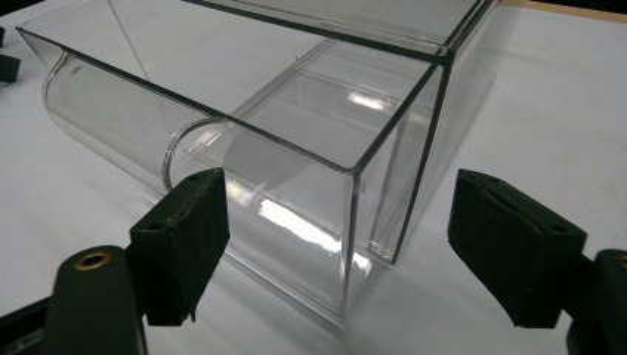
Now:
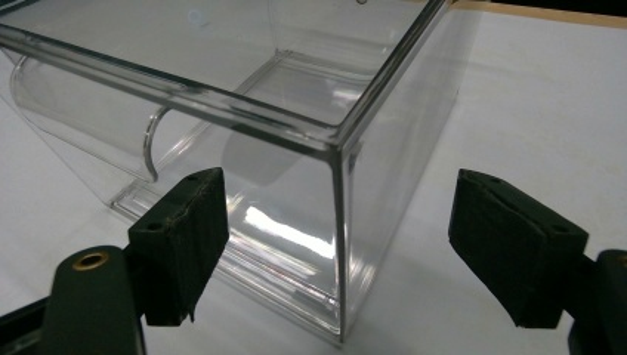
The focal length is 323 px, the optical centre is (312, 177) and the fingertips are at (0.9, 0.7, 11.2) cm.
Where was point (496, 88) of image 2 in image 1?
[531, 75]
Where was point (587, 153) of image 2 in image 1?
[614, 133]
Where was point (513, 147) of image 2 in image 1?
[545, 126]
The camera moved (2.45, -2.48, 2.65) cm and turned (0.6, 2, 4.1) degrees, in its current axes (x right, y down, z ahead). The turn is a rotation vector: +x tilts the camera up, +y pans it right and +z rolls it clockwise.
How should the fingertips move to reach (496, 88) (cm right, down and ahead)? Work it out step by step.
Same point in image 1: (531, 75)
Lens distortion: small
Without the rotation = (531, 75) rotated by (-0.6, -2, -4.1) degrees = (507, 66)
Parallax in y = 66 − 88 = -22 px
Pixels from centre = 66 − 177 = -111 px
Depth = (focal length × move down − pixels from centre × move ahead) / parallax = (323 × (-2.48) − (-111) × 2.65) / (-22) = (-801.04 − (-294.15)) / (-22) = -506.89 / (-22) = 23.0 cm
Right of the camera = (x − centre x) × depth / focal length = (496 − 312) × 23.0 / 323 = 13.1 cm
Down from the camera = (y − centre y) × depth / focal length = (88 − 177) × 23.0 / 323 = -6.3 cm
Offset = (right, down, depth) − fingertips = (13.1, -6.3, 23.0) − (0.9, 0.7, 11.2) = (12.2, -7.0, 11.8) cm
Would the fingertips close on that exact spot? no
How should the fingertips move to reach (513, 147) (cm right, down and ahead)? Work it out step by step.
Same point in image 1: (545, 126)
Lens distortion: small
Without the rotation = (545, 126) rotated by (-0.6, -2, -4.1) degrees = (524, 115)
Parallax in y = 115 − 147 = -32 px
Pixels from centre = 115 − 177 = -62 px
Depth = (focal length × move down − pixels from centre × move ahead) / parallax = (323 × (-2.48) − (-62) × 2.65) / (-32) = (-801.04 − (-164.3)) / (-32) = -636.74 / (-32) = 19.9 cm
Right of the camera = (x − centre x) × depth / focal length = (513 − 312) × 19.9 / 323 = 12.4 cm
Down from the camera = (y − centre y) × depth / focal length = (147 − 177) × 19.9 / 323 = -1.8 cm
Offset = (right, down, depth) − fingertips = (12.4, -1.8, 19.9) − (0.9, 0.7, 11.2) = (11.5, -2.5, 8.7) cm
Would the fingertips close on that exact spot? no
